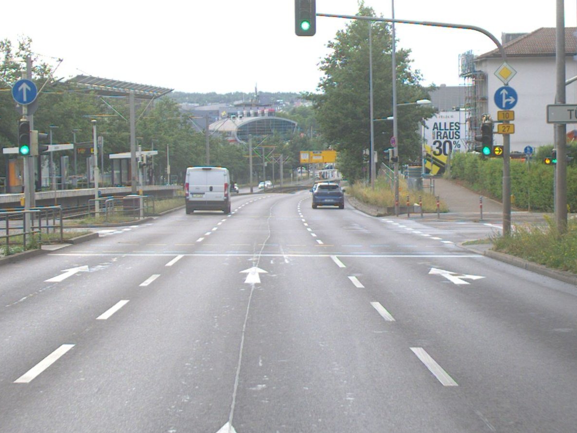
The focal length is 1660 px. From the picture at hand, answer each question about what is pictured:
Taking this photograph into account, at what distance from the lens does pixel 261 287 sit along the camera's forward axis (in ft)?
76.5

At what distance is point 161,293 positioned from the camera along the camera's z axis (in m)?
22.0

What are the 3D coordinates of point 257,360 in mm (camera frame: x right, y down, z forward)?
(-263, 1221, 14129)

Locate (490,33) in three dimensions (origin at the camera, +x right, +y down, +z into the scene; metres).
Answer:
(4.93, -4.45, 40.53)

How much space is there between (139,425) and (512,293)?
12.7 metres

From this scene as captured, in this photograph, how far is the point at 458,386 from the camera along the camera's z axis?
12.4m

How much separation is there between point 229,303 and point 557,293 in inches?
189

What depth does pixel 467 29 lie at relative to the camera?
4057 cm

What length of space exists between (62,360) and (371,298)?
8086 mm

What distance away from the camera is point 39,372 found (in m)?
13.0

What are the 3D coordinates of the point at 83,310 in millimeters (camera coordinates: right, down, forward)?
(-2361, 1075, 19119)

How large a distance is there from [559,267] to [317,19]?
14175mm

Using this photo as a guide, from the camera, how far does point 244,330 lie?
16843mm

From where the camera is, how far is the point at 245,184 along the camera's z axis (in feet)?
254

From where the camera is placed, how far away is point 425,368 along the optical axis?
13.7 meters

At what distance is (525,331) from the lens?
17025 mm
